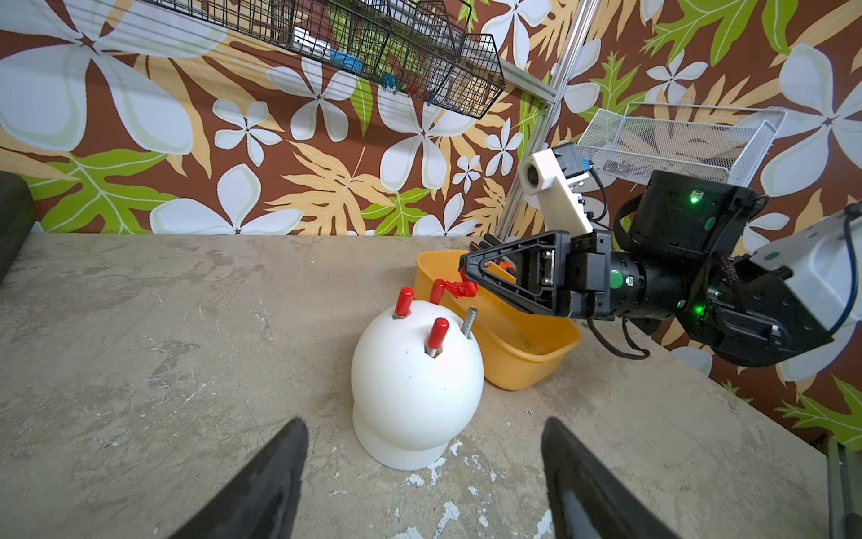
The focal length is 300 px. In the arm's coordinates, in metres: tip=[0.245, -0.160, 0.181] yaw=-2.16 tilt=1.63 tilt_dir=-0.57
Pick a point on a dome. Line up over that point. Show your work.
Dome: at (415, 387)
Where the gripper would land: below the picture
Error right in the picture ≈ 0.013 m
Error up in the picture ≈ 0.100 m
Picture right, in the arm's axes = (cos(yaw), sin(yaw)) = (cos(-2.16), sin(-2.16)) = (-0.556, -0.831)
Picture up, in the arm's axes = (-sin(yaw), cos(yaw)) = (0.831, -0.556)
Move = error right × picture right + error up × picture up = 0.013 × (-0.556, -0.831) + 0.100 × (0.831, -0.556) = (0.076, -0.066) m
Target = tip + move = (0.245, -0.160) + (0.076, -0.066) = (0.321, -0.226) m
Length of the move = √(0.076² + (-0.066)²) = 0.101 m
Lined up to begin with (within 0.02 m)? 0.101 ≥ 0.02, so no
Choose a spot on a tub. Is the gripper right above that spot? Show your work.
Tub: at (526, 364)
Where the gripper would land: below the picture
Error right in the picture ≈ 0.146 m
Error up in the picture ≈ 0.202 m
Picture right, in the arm's axes = (cos(yaw), sin(yaw)) = (cos(-2.16), sin(-2.16)) = (-0.556, -0.831)
Picture up, in the arm's axes = (-sin(yaw), cos(yaw)) = (0.831, -0.556)
Move = error right × picture right + error up × picture up = 0.146 × (-0.556, -0.831) + 0.202 × (0.831, -0.556) = (0.087, -0.234) m
Target = tip + move = (0.245, -0.160) + (0.087, -0.234) = (0.332, -0.394) m
Length of the move = √(0.087² + (-0.234)²) = 0.250 m
Lined up (within 0.02 m)? 0.250 ≥ 0.02, so no
